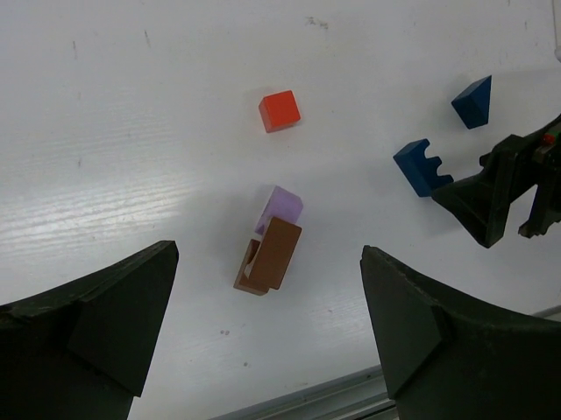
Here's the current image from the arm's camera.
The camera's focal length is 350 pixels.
Would rotating the camera to the left push the blue block seen at (x=419, y=170) further from the centre of view?
[A] yes
[B] no
[A]
If x runs from the photo's left edge rightward, is the purple block seen at (x=285, y=206)'s x minus the blue block seen at (x=419, y=170)'s x positive?
[A] yes
[B] no
[B]
